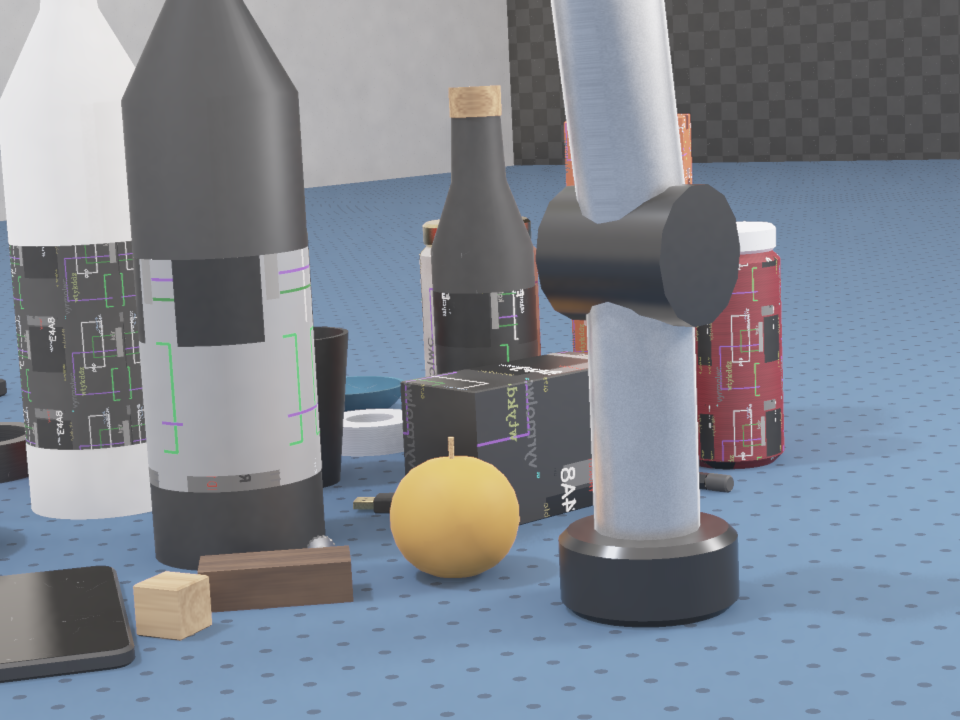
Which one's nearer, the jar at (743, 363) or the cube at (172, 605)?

The cube, it seems.

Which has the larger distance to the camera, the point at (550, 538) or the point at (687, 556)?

The point at (550, 538).

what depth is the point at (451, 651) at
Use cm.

The camera is 75.1 centimetres from the point at (451, 651).

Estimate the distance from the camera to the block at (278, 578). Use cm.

82.5 centimetres, roughly.

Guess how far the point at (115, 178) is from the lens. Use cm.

About 100.1 centimetres from the camera.

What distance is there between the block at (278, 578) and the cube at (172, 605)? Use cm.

Around 6.0 centimetres.

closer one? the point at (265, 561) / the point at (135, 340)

It looks like the point at (265, 561) is nearer.

